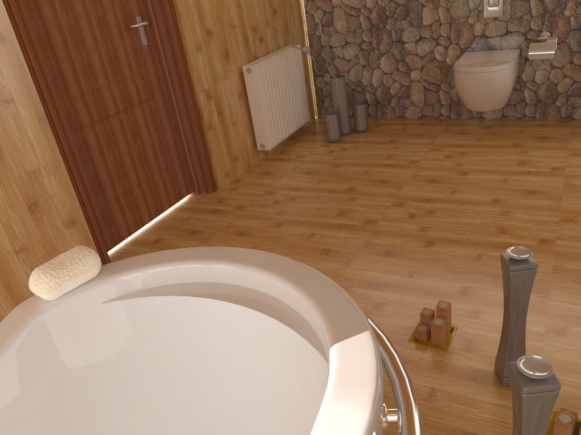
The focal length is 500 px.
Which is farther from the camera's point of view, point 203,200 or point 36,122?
point 203,200

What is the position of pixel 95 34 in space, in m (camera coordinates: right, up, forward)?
(-0.99, 0.93, 2.56)

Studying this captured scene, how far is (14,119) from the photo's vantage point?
207 cm

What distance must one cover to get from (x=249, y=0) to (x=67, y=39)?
1.42 meters

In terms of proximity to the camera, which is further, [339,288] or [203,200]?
[203,200]

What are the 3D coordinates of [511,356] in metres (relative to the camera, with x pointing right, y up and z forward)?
(0.68, -0.43, 1.55)

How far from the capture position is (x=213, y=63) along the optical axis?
3.16 m

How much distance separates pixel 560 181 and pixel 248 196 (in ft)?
5.91

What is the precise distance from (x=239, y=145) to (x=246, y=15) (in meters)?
0.87

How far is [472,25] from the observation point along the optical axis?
353 cm

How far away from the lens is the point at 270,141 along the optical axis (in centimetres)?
361

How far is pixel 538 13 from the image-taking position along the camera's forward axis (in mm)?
3316

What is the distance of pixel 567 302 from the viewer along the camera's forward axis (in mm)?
1902

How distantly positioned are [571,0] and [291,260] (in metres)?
3.09

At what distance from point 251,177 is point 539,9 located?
2.20 m

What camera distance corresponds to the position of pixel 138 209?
2.93 metres

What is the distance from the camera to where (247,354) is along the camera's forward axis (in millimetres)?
1248

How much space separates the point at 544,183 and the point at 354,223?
1.08 meters

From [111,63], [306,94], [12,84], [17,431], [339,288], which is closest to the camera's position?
[339,288]

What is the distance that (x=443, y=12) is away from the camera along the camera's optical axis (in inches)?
141

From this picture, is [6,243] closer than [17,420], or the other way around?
[17,420]

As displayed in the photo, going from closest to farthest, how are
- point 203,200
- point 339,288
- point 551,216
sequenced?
point 339,288 → point 551,216 → point 203,200

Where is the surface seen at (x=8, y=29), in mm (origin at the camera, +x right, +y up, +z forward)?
(-1128, 753, 2014)
